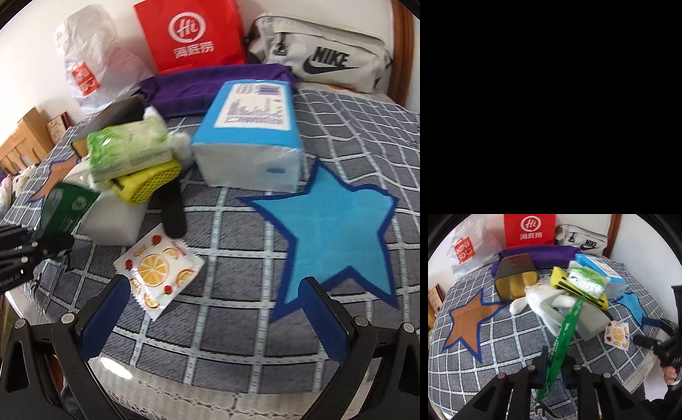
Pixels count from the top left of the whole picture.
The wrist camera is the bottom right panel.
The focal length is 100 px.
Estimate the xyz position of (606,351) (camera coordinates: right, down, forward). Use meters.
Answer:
(0.091, 0.047, 0.144)

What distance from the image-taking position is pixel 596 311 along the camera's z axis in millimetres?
141

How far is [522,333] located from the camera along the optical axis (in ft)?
0.478

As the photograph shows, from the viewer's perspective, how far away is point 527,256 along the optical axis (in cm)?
18.6

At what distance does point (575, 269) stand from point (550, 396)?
0.172m

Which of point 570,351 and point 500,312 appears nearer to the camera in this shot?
point 570,351

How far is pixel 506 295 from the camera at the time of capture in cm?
16.8

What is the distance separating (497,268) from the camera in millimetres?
201

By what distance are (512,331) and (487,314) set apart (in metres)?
0.072

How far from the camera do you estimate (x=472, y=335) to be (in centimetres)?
13.3

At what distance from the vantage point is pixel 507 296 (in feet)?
0.558

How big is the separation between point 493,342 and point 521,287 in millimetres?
109

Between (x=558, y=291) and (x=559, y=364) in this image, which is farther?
(x=558, y=291)

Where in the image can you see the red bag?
[529,230]

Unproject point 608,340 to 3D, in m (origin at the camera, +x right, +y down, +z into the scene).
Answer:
(0.097, 0.029, 0.151)

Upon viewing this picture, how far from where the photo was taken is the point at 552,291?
133 millimetres

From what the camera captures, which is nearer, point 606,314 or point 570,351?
point 570,351

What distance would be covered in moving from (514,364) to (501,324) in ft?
0.243
